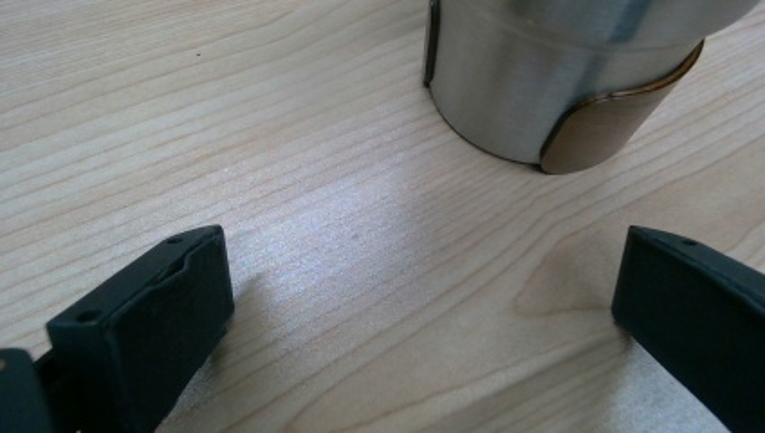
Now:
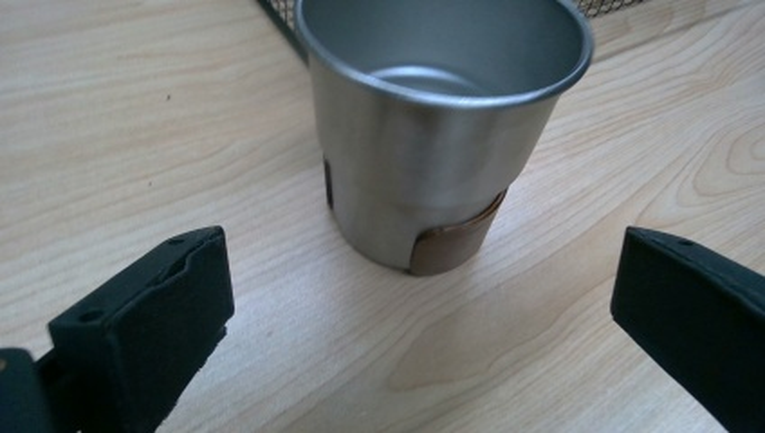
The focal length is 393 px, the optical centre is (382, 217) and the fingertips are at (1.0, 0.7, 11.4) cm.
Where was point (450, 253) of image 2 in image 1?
[602, 139]
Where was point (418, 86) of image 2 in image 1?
out of view
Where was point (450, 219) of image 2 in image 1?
[631, 75]
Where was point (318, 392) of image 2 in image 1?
[423, 311]
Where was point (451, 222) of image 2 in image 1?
[630, 83]
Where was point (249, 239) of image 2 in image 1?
[323, 121]
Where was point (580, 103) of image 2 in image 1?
out of view
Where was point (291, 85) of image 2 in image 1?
out of view
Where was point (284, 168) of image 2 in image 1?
[362, 38]
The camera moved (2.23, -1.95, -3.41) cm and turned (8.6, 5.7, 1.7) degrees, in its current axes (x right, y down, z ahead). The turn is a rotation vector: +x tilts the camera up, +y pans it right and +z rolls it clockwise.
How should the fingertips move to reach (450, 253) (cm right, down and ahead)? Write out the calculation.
In image 1: (602, 139)
Lens distortion: small
Corrected for the turn = (602, 139) rotated by (-8.6, -5.7, -1.7) degrees = (548, 196)
Shift in x = 548 - 450 = 98 px
Pixels from centre = 548 - 382 = 166 px
Depth = (focal length · move right - pixels from centre · move ahead) / shift = (393 · 2.23 - 166 · (-3.41)) / 98 = (876.39 - (-566.06)) / 98 = 1442.45 / 98 = 14.7 cm
Right of the camera = (x - centre x) · depth / focal length = (450 - 382) · 14.7 / 393 = 2.5 cm
Down from the camera = (y - centre y) · depth / focal length = (253 - 217) · 14.7 / 393 = 1.3 cm
Offset = (right, down, depth) - fingertips = (2.5, 1.3, 14.7) - (1.0, 0.7, 11.4) = (1.5, 0.6, 3.3) cm
If I closed now, would that point be between the fingertips? no
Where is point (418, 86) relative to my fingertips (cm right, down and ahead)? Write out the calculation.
In image 1: out of view, so can't triangulate
Depth ≈ 15.0 cm
Right of the camera = (x - centre x) · depth / focal length = (418 - 382) · 15.0 / 393 = 1.4 cm
Down from the camera = (y - centre y) · depth / focal length = (86 - 217) · 15.0 / 393 = -5.0 cm
Offset = (right, down, depth) - fingertips = (1.4, -5.0, 15.0) - (1.0, 0.7, 11.4) = (0.4, -5.7, 3.6) cm
If I closed now, would that point be between the fingertips? no
